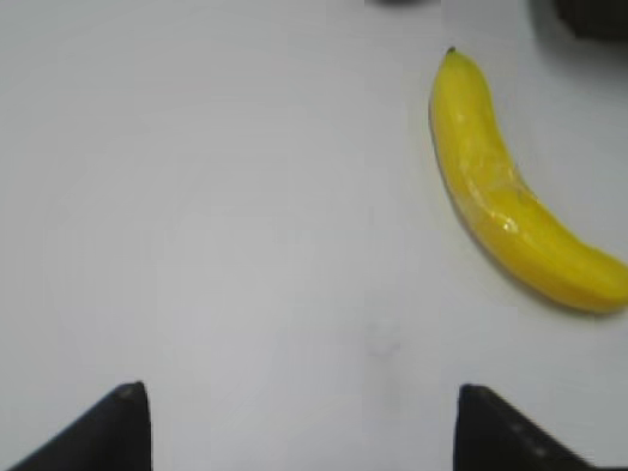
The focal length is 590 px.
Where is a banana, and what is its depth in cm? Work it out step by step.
Location: (515, 198)
Edges: (432, 99), (610, 311)
Apparent size = sqrt((610 - 432)^2 + (311 - 99)^2) = 277 px
True size: about 16.5 cm
Distance from the camera = focal length * true size / apparent size = 590 * 16.5 / 277 = 35.1 cm
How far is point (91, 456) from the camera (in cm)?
8.9
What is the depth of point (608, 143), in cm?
39.4
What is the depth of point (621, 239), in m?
0.369
